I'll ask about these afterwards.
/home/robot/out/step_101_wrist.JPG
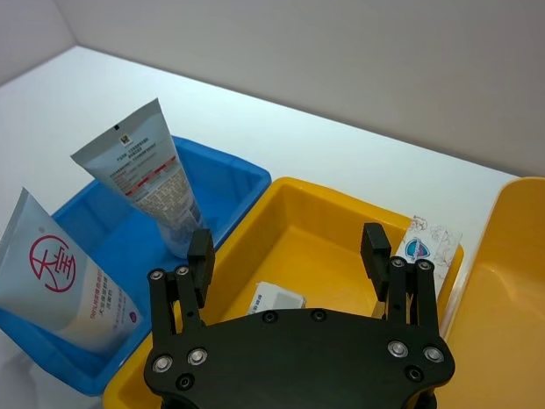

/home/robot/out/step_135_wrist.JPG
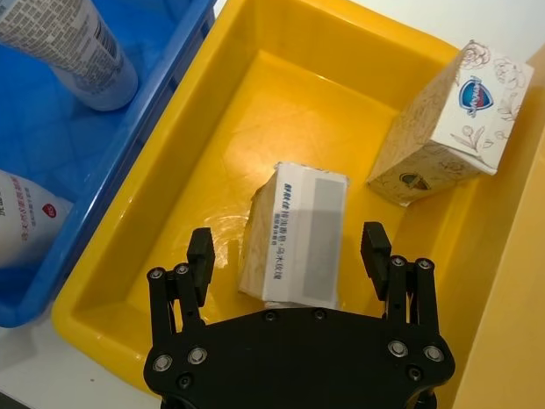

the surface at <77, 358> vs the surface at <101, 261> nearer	The surface at <101, 261>.
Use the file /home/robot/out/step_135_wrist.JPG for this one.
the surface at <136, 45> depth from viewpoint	26.9 centimeters.
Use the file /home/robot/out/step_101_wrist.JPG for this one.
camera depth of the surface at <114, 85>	63.0 centimeters.
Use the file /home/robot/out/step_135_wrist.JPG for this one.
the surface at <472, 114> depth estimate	15.9 centimeters.
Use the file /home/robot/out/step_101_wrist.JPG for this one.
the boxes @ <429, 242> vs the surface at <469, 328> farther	The surface at <469, 328>.
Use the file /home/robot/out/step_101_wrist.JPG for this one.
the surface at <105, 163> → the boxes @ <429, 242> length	23.1 centimeters.
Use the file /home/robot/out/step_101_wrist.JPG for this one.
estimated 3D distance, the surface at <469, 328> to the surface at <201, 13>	52.5 centimeters.
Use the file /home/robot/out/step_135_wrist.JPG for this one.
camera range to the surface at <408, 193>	22.3 centimeters.
